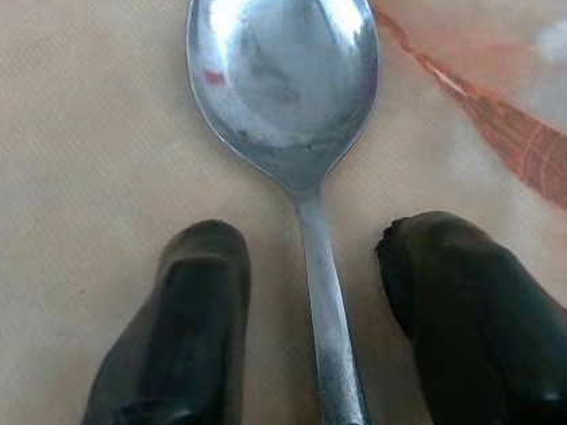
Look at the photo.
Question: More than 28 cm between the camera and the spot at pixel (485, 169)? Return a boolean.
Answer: False

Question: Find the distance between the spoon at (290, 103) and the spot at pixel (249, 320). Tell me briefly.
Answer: Best guess: 5.0 cm.

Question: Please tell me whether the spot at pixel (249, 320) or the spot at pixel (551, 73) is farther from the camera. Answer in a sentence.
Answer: The more distant is the spot at pixel (551, 73).

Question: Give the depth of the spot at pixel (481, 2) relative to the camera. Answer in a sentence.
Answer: The depth is 13.7 cm.

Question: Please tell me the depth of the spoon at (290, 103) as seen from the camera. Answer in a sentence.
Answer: The spoon at (290, 103) sits about 12.2 cm away.

